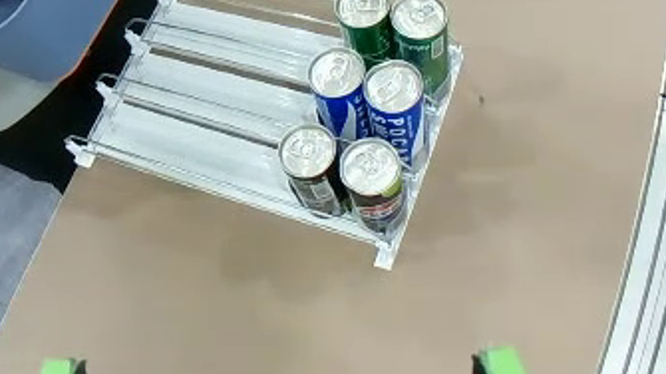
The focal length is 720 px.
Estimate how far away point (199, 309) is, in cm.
70.5
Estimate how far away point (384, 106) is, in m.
0.597
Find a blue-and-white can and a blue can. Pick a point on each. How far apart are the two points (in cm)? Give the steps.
Blue-and-white can: pixel (392, 84), depth ≈ 60.4 cm
Blue can: pixel (334, 74), depth ≈ 62.1 cm
Offset across the image ≈ 4.9 cm
Depth offset = 62.1 - 60.4 = 1.7 cm
Total distance = √(offset across the image² + depth offset²) = √(4.9² + 1.7²) = 5.2 cm
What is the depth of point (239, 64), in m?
0.808
